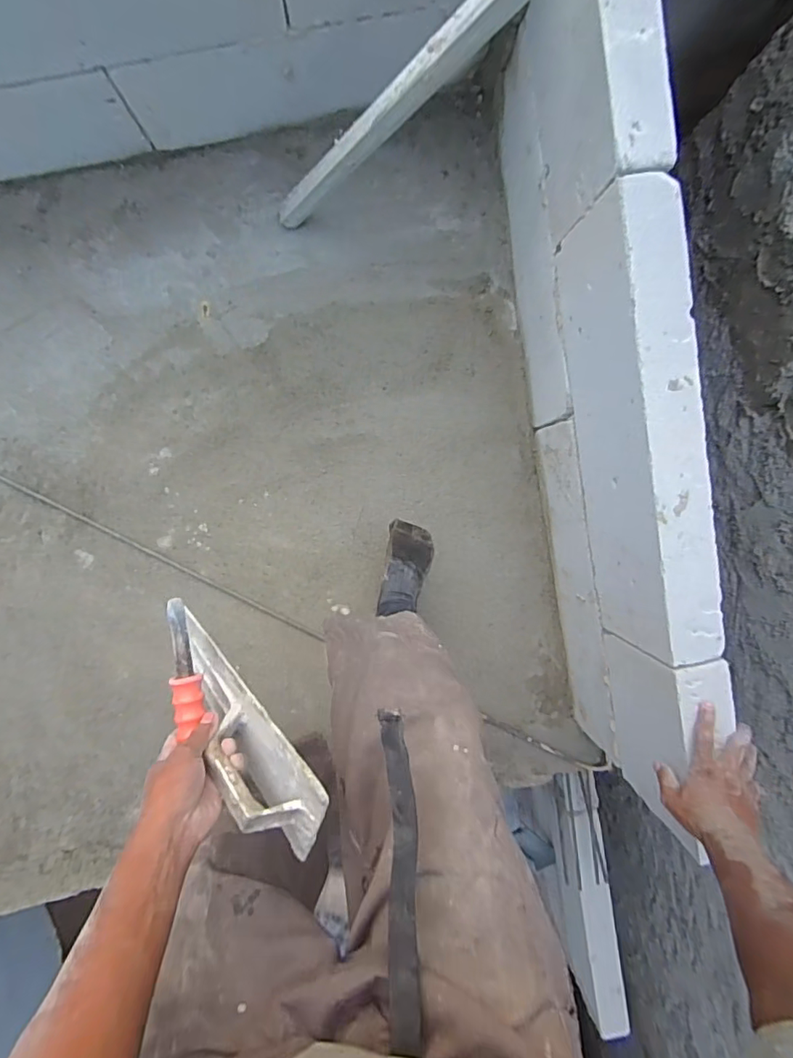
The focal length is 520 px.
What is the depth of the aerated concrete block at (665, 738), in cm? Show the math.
Edge pixels: (607, 635), (704, 865)
Real size ≈ 37.1 cm
Apparent size = √((704 − 607)² + (865 − 635)²) = 250 px
Distance from the camera = focal length × real size / apparent size = 520 × 37.1 / 250 = 77.2 cm
